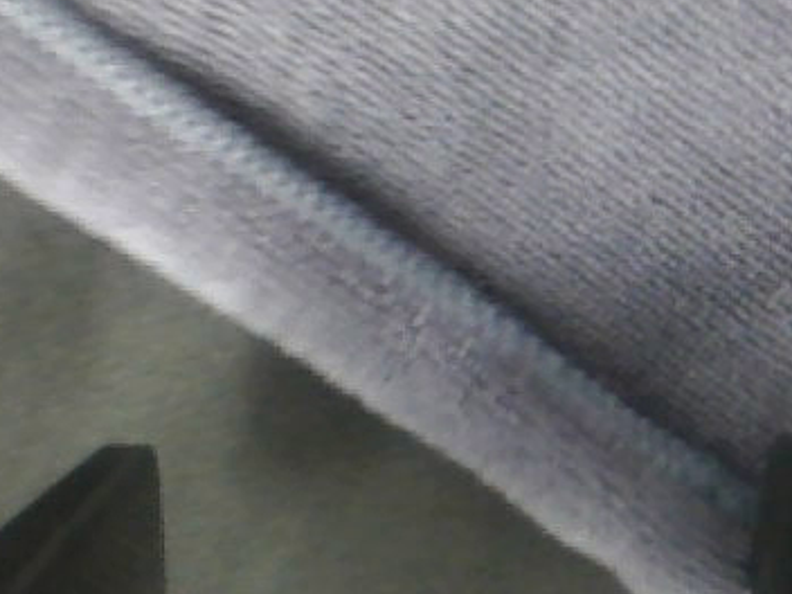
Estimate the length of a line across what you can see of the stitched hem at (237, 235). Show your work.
Physical size ≈ 2.0 cm
Edges: (193, 296), (291, 164)
Size in pixels = √((291 − 193)² + (296 − 164)²) = 164 px
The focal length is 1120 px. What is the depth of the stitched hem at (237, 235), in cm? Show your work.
Depth = focal length × physical size ÷ size in pixels = 1120 × 2.0 ÷ 164 = 13.7 cm
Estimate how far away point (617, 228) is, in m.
0.127
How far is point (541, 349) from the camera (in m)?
0.131
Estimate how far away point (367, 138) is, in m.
0.129
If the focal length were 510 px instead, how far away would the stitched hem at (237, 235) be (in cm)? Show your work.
Depth = focal length × physical size ÷ size in pixels = 510 × 2.0 ÷ 164 = 6.2 cm
